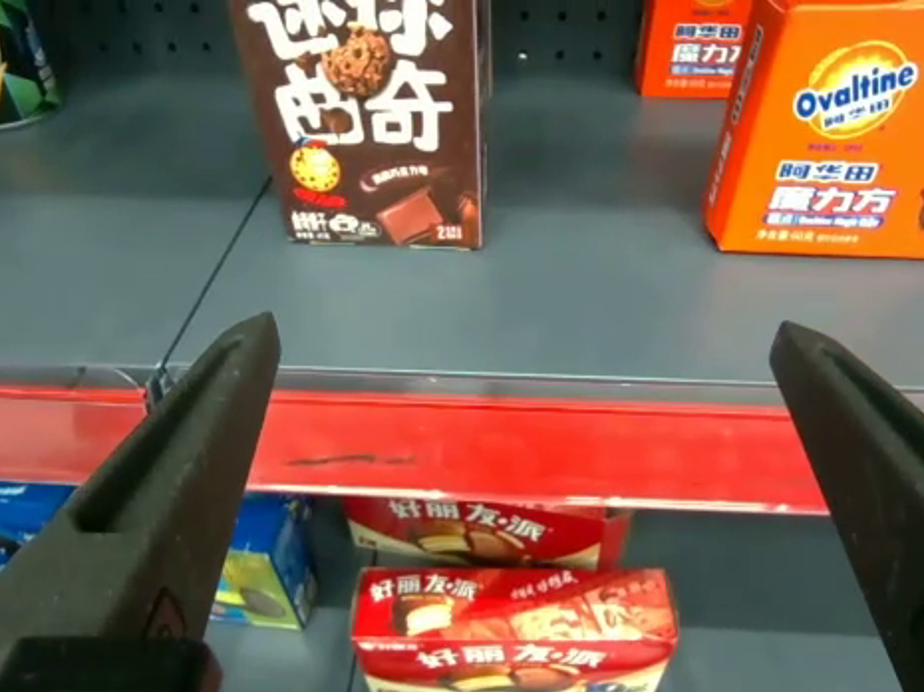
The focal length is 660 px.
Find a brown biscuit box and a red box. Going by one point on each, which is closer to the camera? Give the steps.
Brown biscuit box: at (364, 68), depth ~ 26.3 cm
Red box: at (467, 633), depth ~ 47.0 cm
Comparison: 26.3 < 47.0
Closer: brown biscuit box
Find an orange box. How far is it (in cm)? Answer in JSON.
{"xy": [921, 146], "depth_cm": 24.8}
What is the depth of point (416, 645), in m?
0.470
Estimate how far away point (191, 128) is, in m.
0.395
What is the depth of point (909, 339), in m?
0.246
